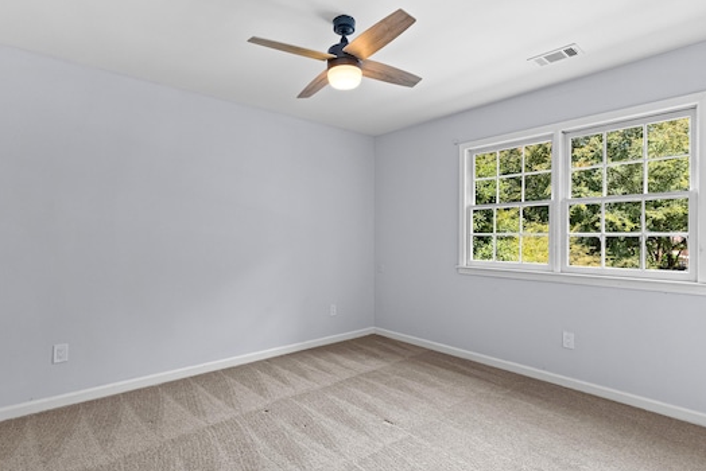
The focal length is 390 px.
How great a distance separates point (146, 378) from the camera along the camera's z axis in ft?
10.4

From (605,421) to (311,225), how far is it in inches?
123

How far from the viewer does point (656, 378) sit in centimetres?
283

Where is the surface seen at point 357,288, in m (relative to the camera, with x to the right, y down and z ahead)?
(0.06, 0.67, 4.89)

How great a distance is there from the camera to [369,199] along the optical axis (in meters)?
5.03

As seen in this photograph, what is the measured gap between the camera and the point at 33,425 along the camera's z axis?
8.17 ft

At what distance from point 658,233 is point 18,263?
4.60 metres

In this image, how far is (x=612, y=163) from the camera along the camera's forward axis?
3172 mm

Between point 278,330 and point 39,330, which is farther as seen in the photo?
point 278,330

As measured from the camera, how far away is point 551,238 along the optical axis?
11.4 ft

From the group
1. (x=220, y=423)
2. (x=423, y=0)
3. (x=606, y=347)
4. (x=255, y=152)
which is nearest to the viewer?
(x=423, y=0)

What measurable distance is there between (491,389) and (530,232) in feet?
4.87

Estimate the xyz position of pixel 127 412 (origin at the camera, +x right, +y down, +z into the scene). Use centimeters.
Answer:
(-162, 127, 273)

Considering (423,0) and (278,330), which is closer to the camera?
(423,0)

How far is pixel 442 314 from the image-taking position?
4.24m

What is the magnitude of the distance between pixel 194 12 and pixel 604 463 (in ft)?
11.4

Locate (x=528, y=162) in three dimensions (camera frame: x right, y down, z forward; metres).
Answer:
(1.66, -0.69, 3.73)

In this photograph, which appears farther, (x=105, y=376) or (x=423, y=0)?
(x=105, y=376)

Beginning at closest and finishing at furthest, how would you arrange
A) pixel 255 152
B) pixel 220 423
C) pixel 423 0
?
1. pixel 423 0
2. pixel 220 423
3. pixel 255 152

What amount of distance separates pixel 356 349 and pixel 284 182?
2.01 meters

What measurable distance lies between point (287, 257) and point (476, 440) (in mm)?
2535

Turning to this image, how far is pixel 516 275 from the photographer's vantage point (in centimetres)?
364

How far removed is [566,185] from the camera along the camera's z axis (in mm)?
3405
